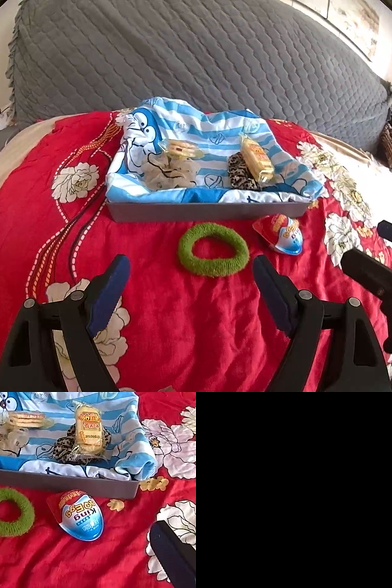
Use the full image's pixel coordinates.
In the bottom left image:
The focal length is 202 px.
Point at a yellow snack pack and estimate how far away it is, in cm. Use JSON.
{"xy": [87, 431], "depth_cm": 28.7}
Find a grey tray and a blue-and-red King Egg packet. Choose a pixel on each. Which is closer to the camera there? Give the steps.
Grey tray: at (37, 480), depth: about 27.2 cm
Blue-and-red King Egg packet: at (81, 515), depth: about 21.4 cm
Comparison: 21.4 < 27.2
Closer to the camera: blue-and-red King Egg packet
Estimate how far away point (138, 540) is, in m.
0.212
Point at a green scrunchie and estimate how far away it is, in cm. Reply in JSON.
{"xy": [5, 512], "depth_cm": 26.4}
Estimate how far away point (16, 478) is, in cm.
28.0
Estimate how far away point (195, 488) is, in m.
0.246
